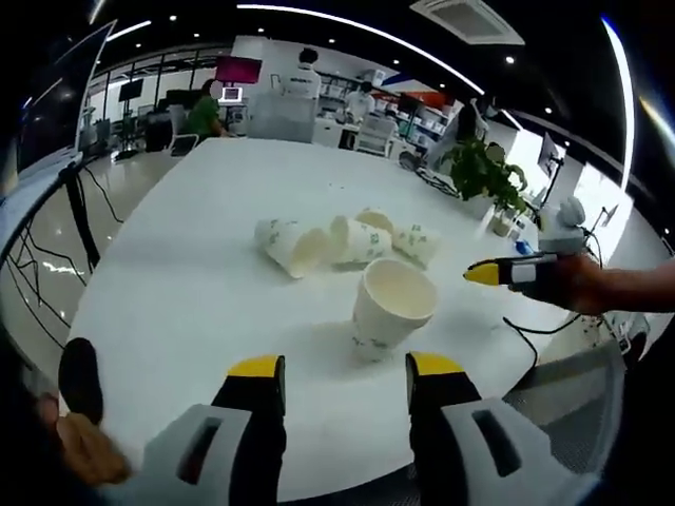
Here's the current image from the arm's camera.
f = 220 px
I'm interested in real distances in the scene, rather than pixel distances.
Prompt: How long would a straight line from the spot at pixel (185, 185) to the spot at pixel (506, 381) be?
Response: 75.5 centimetres

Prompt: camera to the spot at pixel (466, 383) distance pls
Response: 6.7 centimetres

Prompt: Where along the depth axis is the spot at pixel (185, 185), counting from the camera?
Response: 43.4 centimetres

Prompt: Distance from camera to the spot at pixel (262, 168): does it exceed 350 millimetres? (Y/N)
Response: Y

